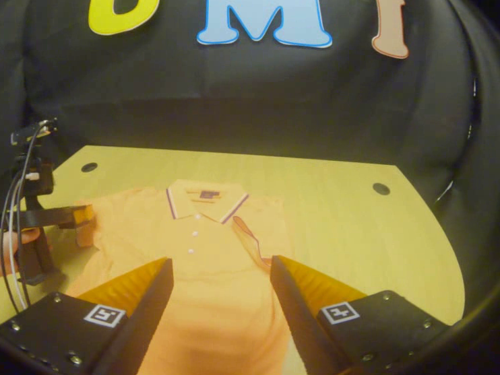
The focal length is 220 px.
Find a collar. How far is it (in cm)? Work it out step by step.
Location: (227, 195)
Edges: (168, 198), (241, 204)
Span in pixels = sqrt((241 - 168)^2 + (204 - 198)^2) = 73 px
Physical span: about 15.5 cm
Distance from the camera = focal length * physical span / span in pixels = 220 * 15.5 / 73 = 46.7 cm
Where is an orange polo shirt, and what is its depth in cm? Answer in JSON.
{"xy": [197, 222], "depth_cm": 39.2}
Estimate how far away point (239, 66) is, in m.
0.499
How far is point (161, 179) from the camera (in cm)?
51.9
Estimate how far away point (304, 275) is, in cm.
11.3
